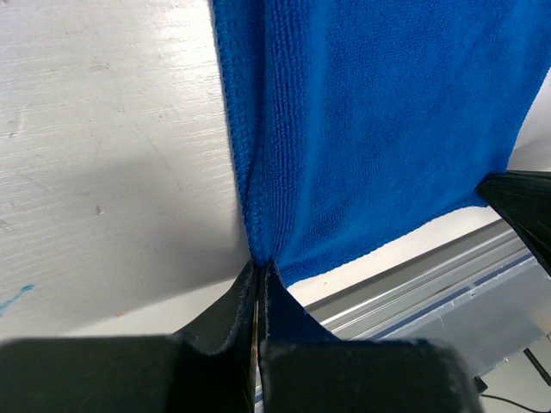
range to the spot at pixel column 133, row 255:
12 cm
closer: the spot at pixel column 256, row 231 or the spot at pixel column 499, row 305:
the spot at pixel column 256, row 231
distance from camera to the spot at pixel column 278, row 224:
13 cm
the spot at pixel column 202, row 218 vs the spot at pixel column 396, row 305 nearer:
the spot at pixel column 202, row 218
